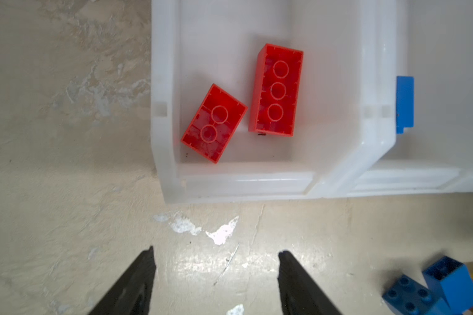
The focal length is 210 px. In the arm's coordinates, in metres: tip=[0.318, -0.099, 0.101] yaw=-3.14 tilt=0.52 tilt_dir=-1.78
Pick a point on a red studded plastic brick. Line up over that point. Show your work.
Red studded plastic brick: at (220, 114)
Going straight down, the gripper lands at: (204, 213)
Offset right in the picture: about 0.010 m
Offset up in the picture: about 0.076 m
Picture right, in the arm's axes = (cos(yaw), sin(yaw)) = (cos(-3.14), sin(-3.14)) = (-1.000, -0.002)
Picture up, in the arm's axes = (-sin(yaw), cos(yaw)) = (0.002, -1.000)
Move = offset right * picture right + offset up * picture up = 0.010 * (-1.000, -0.002) + 0.076 * (0.002, -1.000) = (-0.010, -0.076) m
Goal = tip + move = (0.318, -0.099) + (-0.010, -0.076) = (0.308, -0.175) m
Distance to move = sqrt((-0.010)^2 + (-0.076)^2) = 0.077 m
Lined up to begin with (within 0.02 m)? 0.077 >= 0.02, so no
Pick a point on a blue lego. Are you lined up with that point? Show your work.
Blue lego: at (417, 306)
Going straight down, the gripper lands at: (204, 213)
Offset right in the picture: about 0.181 m
Offset up in the picture: about -0.074 m
Picture right, in the arm's axes = (cos(yaw), sin(yaw)) = (cos(-3.14), sin(-3.14)) = (-1.000, -0.002)
Picture up, in the arm's axes = (-sin(yaw), cos(yaw)) = (0.002, -1.000)
Move = offset right * picture right + offset up * picture up = 0.181 * (-1.000, -0.002) + (-0.074) * (0.002, -1.000) = (-0.181, 0.074) m
Goal = tip + move = (0.318, -0.099) + (-0.181, 0.074) = (0.137, -0.025) m
Distance to move = sqrt((-0.181)^2 + 0.074^2) = 0.196 m
Lined up (within 0.02 m)? 0.196 >= 0.02, so no
